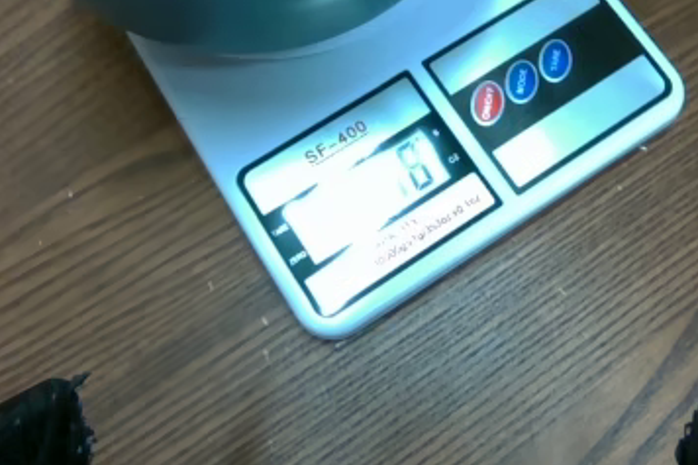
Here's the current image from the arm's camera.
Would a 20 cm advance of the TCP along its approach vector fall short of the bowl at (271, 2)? No
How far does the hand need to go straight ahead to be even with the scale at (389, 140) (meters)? 0.125
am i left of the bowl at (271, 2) No
